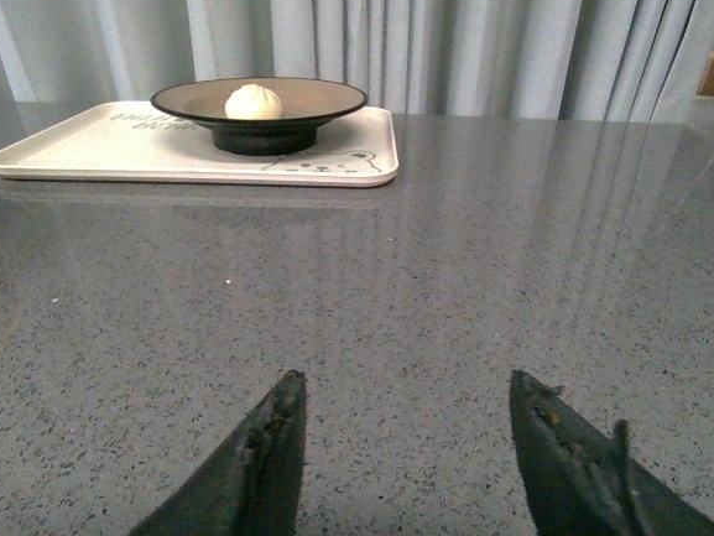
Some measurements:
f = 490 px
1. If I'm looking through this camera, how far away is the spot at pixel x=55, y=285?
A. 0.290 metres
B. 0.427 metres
A.
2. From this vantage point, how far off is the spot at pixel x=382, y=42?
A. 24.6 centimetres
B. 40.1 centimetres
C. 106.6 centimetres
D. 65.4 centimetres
D.
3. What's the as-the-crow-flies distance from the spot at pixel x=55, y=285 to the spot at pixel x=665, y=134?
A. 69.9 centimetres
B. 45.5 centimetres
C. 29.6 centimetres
A.
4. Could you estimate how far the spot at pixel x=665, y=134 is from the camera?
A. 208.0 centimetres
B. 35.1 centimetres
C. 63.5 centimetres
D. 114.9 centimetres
C.
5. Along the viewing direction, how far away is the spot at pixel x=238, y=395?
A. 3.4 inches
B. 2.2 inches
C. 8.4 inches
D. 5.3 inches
C.
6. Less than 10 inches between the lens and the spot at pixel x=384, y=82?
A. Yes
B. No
B.
